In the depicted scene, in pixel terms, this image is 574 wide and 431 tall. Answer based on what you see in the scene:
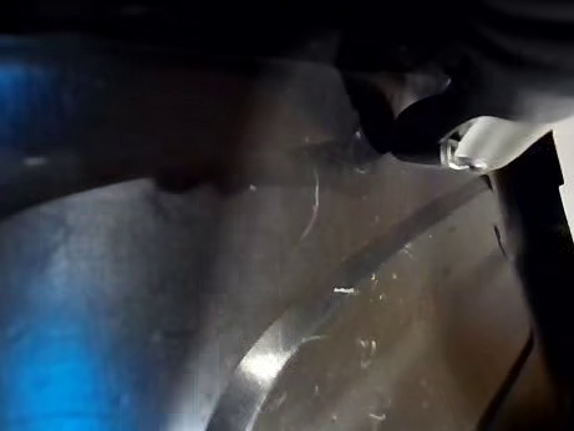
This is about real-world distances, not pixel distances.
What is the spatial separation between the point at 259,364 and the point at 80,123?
80 millimetres

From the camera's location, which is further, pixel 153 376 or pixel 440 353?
pixel 440 353

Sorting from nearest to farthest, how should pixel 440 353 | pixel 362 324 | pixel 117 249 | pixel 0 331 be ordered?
pixel 0 331 → pixel 117 249 → pixel 362 324 → pixel 440 353

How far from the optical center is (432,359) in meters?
0.171

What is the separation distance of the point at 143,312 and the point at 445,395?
0.565ft

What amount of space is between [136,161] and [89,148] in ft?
0.038

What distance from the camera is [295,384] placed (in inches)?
4.44

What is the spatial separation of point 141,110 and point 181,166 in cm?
2.0

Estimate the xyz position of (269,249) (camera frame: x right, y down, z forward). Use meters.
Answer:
(-0.005, 0.010, 0.116)

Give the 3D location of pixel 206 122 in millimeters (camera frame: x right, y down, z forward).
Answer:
(-24, -27, 110)

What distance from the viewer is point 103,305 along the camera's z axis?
0.086 meters

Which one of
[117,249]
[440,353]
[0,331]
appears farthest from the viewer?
[440,353]

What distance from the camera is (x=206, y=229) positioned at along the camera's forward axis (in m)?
0.106

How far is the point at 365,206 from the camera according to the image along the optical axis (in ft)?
0.469

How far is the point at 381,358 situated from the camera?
0.142 m

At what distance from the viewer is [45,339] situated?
0.257ft

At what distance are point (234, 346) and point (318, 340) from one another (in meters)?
0.029

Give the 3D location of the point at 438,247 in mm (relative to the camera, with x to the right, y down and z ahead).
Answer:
(67, 14, 166)

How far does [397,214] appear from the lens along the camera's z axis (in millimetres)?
151

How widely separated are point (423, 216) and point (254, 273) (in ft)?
0.277

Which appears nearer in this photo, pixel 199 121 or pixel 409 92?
pixel 199 121

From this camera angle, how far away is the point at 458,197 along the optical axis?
174 millimetres

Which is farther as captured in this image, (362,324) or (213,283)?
(362,324)
